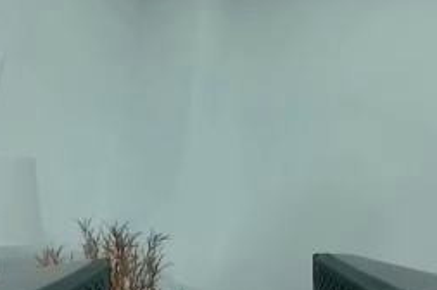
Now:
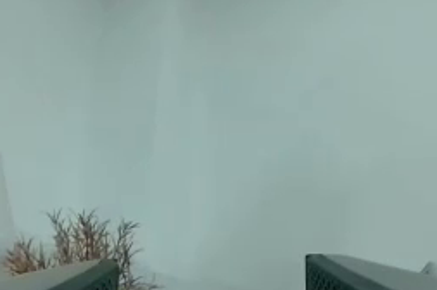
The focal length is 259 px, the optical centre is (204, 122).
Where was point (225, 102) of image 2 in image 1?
[258, 114]
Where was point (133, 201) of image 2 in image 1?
[163, 212]
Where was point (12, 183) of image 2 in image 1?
[43, 187]
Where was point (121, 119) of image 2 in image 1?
[153, 129]
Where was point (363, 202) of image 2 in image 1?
[397, 223]
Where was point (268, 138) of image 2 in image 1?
[301, 153]
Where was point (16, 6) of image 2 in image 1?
[52, 14]
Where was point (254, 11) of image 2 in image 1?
[289, 22]
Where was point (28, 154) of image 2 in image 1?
[60, 159]
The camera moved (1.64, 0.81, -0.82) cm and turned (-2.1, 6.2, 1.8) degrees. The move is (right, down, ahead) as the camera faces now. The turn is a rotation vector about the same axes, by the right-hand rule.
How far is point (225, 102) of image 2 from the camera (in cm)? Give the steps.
Same point in image 1: (258, 114)
Lens distortion: small
Corrected for the turn = (258, 114) rotated by (2.1, -6.2, -1.8) degrees = (229, 103)
Shift in x = 229 - 225 = 4 px, too small to triangulate
Depth by eye ≈ 100.9 cm
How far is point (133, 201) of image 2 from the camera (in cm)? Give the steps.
Same point in image 1: (163, 212)
Lens distortion: small
Corrected for the turn = (163, 212) rotated by (2.1, -6.2, -1.8) degrees = (137, 205)
Shift in x = 137 - 133 = 4 px, too small to triangulate
Depth by eye ≈ 87.5 cm
